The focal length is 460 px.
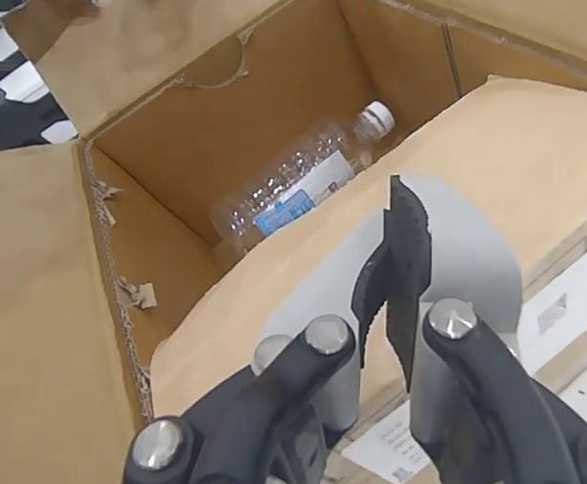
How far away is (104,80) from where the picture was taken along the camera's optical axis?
14.99 inches

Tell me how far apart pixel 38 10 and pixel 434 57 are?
0.309 meters

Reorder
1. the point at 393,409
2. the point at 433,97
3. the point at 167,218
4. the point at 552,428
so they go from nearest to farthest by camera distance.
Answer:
the point at 552,428 < the point at 393,409 < the point at 433,97 < the point at 167,218

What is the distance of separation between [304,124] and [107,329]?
0.264 meters

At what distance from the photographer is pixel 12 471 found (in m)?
0.185

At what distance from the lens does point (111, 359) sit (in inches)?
8.19

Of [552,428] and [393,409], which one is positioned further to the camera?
[393,409]

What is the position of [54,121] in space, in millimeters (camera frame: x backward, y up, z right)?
(-2152, 510, -1013)

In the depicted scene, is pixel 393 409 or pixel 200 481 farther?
pixel 393 409

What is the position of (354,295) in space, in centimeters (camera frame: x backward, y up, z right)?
(-10.1, -1.2, 1.2)

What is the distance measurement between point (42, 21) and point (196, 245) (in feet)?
0.696

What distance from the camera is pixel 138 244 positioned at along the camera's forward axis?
319 millimetres

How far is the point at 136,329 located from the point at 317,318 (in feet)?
0.545

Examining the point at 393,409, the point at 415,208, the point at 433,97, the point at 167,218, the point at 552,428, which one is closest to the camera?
the point at 552,428

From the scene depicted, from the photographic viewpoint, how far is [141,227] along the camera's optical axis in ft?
1.143

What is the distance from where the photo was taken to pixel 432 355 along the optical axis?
0.083 metres

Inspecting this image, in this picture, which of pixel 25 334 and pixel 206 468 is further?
pixel 25 334

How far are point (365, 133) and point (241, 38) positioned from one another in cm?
12.6

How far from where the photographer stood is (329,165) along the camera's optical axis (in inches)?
15.63

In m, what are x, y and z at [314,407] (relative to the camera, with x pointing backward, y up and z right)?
(-0.083, -0.029, 0.003)

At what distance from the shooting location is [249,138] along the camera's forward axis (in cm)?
41.8

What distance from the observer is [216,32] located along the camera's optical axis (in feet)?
1.216

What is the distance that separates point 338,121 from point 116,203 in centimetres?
19.3
